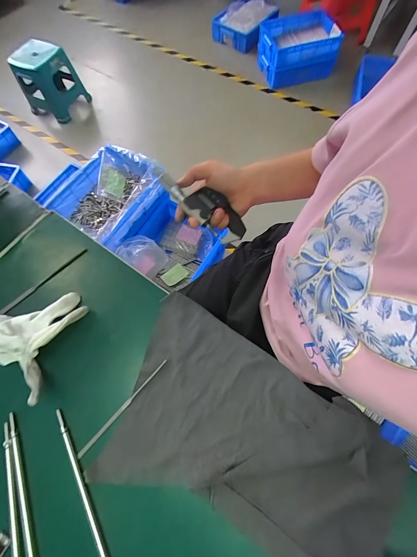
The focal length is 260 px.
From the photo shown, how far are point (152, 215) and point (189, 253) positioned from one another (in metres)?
0.20

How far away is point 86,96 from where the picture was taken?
1.32 m

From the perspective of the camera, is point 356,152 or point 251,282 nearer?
point 356,152

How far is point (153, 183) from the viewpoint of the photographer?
3.070 ft

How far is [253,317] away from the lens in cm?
46.7

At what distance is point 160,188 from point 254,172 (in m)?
0.64

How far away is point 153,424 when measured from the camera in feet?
0.99

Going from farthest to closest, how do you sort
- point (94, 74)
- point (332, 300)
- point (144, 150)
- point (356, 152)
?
point (144, 150)
point (94, 74)
point (332, 300)
point (356, 152)

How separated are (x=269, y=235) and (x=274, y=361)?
28.8 centimetres

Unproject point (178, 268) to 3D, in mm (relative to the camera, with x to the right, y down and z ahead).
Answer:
(-116, -36, 1000)

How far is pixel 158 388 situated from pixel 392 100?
351 millimetres

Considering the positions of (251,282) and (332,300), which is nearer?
(332,300)

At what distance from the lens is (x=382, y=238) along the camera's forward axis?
0.20 meters

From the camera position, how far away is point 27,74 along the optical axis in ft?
3.46

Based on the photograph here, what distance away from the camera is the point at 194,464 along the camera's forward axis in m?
0.28

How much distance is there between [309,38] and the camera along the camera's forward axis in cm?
126.9

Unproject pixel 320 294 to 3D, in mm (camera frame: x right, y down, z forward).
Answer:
(107, 15, 251)

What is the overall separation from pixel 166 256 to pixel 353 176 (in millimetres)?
821

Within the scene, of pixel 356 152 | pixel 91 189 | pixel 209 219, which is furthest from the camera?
pixel 91 189

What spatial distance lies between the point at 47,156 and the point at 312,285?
1618 mm

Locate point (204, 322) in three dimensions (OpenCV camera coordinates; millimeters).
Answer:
(-5, 58, 342)

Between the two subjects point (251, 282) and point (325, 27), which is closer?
point (251, 282)

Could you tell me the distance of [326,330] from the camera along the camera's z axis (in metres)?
0.26
